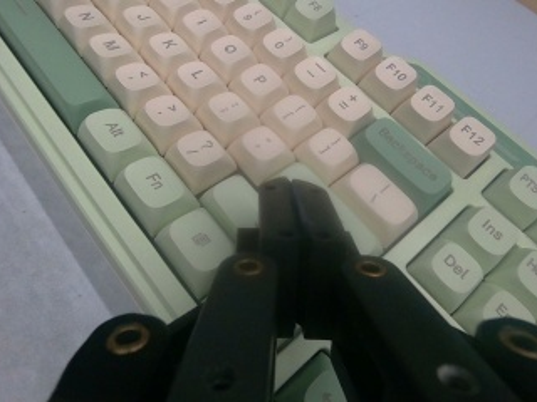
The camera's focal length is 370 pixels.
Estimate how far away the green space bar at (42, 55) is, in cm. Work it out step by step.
Actual size: about 1.7 cm
Edge pixels: (26, 68), (65, 39)
Size in pixels = sqrt((65 - 26)^2 + (68 - 39)^2) = 49 px
Distance = focal length * actual size / size in pixels = 370 * 1.7 / 49 = 12.8 cm
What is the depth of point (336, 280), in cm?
7.3
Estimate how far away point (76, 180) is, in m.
0.11
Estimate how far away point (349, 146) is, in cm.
12.7
